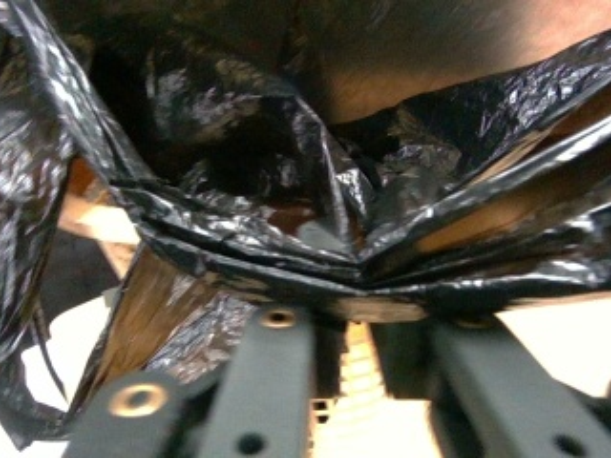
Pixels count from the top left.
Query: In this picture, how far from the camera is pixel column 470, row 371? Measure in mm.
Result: 60 mm.
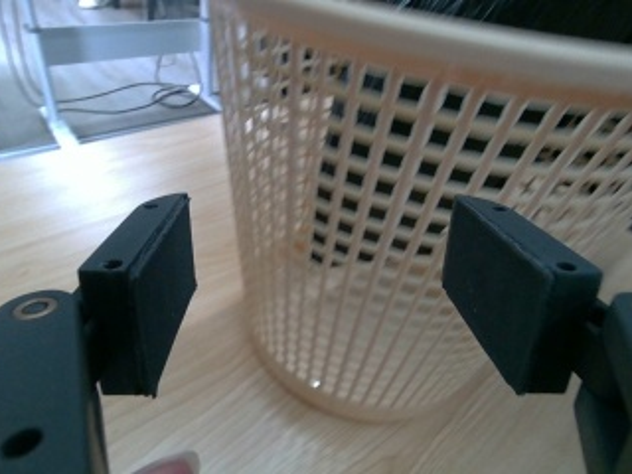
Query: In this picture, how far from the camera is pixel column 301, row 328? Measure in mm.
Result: 248 mm.
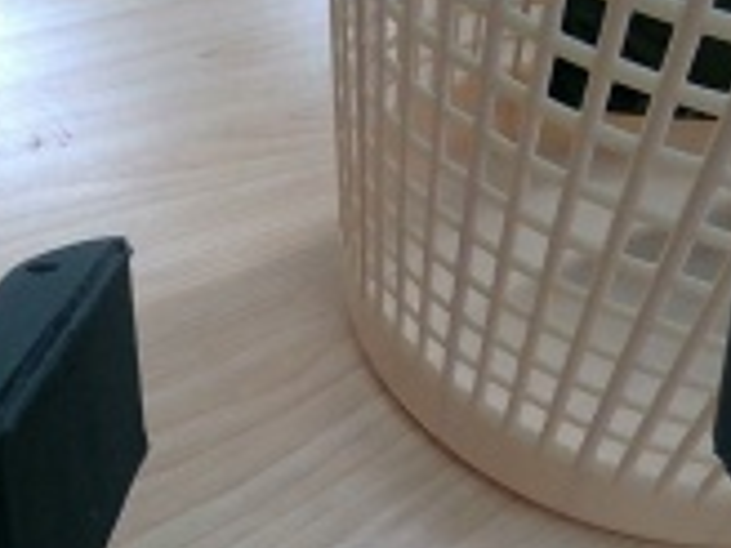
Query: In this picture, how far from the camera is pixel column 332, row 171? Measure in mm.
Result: 349 mm.
